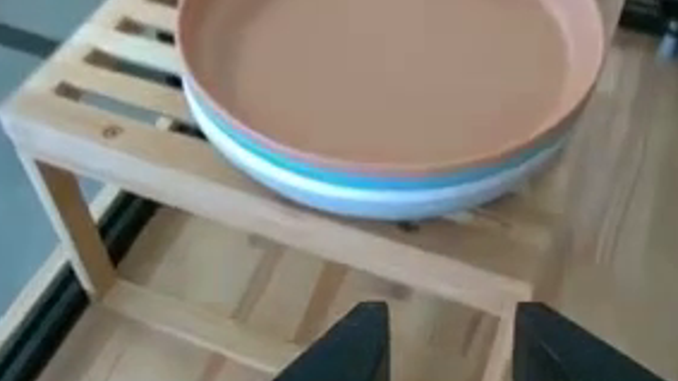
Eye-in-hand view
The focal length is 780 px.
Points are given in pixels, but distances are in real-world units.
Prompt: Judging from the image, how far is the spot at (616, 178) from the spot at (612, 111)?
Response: Around 7.2 cm, point to point.

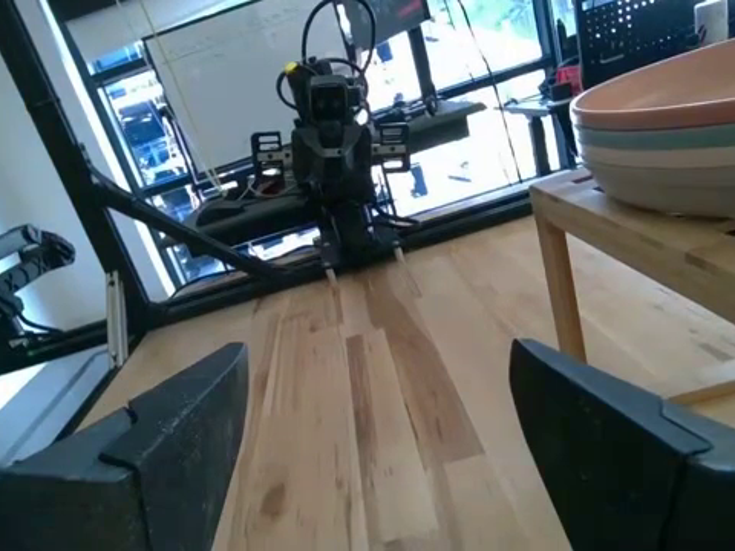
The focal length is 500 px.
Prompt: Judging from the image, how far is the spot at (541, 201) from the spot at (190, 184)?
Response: Around 354.7 cm, point to point.

